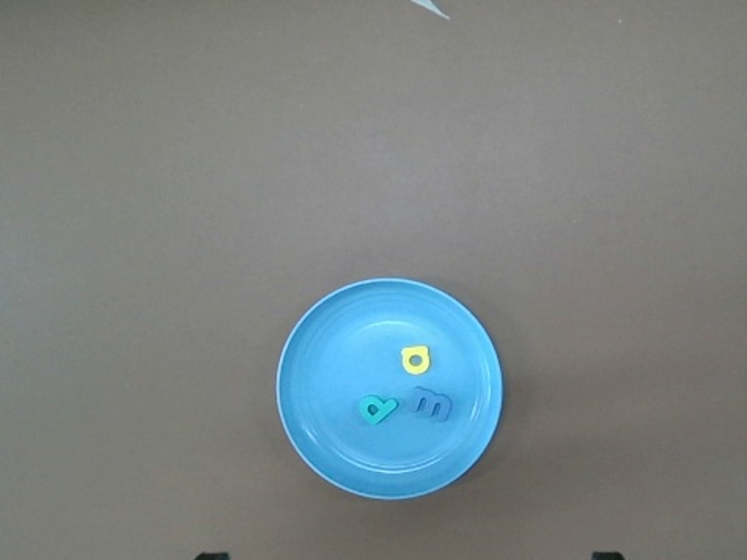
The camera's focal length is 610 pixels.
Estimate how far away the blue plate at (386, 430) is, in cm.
53.6
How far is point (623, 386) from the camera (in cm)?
55.9
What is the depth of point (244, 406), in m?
0.559
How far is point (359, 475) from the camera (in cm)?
55.4
